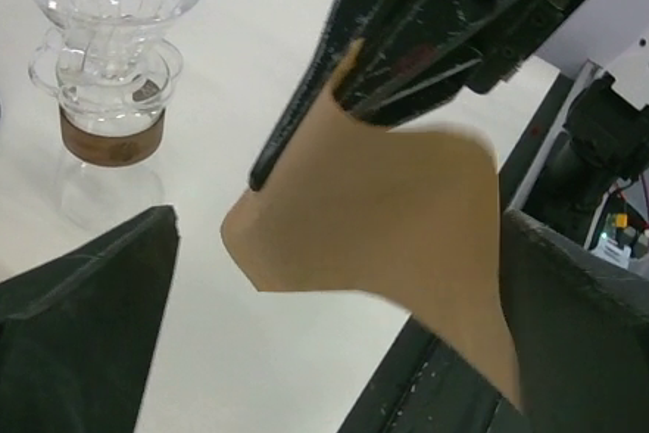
(1) How far do I shift left or right to line up with the brown paper coffee filter at x=365, y=208? [centimetres]
Solution: 0.9 centimetres right
(2) Along the approach direction, how far must the gripper still advance to reach the brown paper coffee filter at x=365, y=208? [centimetres]
Solution: 0.5 centimetres
